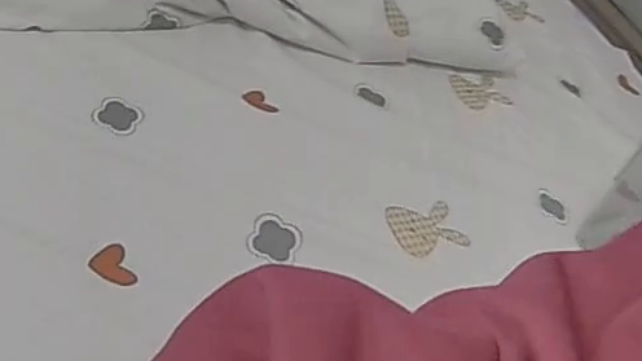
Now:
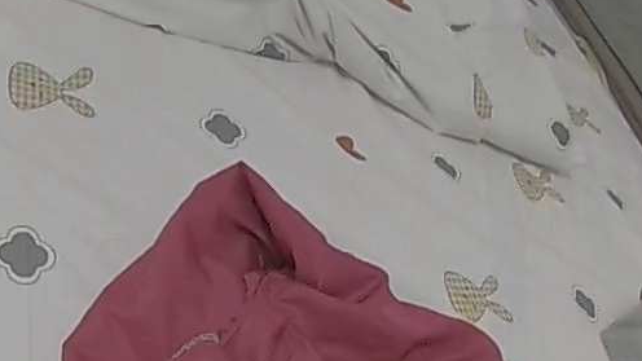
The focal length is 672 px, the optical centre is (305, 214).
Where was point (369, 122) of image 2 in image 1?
[279, 69]
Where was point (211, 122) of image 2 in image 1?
[103, 112]
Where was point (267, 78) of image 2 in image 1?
[160, 51]
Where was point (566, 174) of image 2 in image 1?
[509, 73]
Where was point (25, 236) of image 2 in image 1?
out of view
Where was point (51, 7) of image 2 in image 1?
out of view
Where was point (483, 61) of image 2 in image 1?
out of view
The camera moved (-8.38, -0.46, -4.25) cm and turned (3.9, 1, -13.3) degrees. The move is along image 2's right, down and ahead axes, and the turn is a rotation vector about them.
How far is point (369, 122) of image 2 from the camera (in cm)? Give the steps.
Match in image 1: (279, 69)
Lens distortion: small
Without the rotation = (279, 69) rotated by (-3.9, -1, 13.3) degrees = (296, 112)
Parallax in x = 296 - 369 = -73 px
Pixels from centre = 296 - 305 = -9 px
Depth = (focal length * move right - pixels from centre * move ahead) / parallax = (672 * (-8.38) - (-9) * (-4.25)) / (-73) = (-5631.36 - 38.25) / (-73) = -5669.61 / (-73) = 77.7 cm
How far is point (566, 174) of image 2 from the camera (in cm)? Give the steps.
Match in image 1: (509, 73)
Lens distortion: too large to triangulate
Estimated depth: about 92.6 cm
